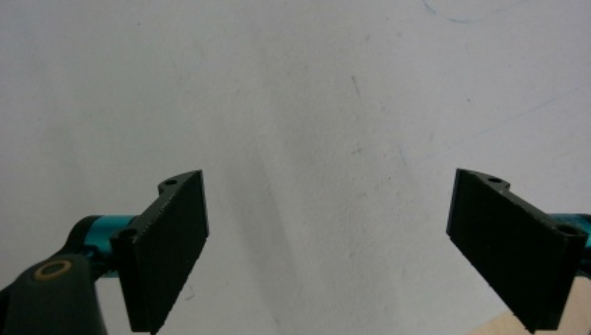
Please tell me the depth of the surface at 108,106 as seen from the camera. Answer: approximately 16.4 cm
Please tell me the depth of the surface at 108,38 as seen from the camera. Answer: approximately 16.4 cm
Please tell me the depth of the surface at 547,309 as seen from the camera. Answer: approximately 6.6 cm
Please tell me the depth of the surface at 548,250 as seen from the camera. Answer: approximately 6.5 cm
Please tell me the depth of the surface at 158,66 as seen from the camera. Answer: approximately 16.8 cm
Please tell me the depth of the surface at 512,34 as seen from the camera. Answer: approximately 21.1 cm
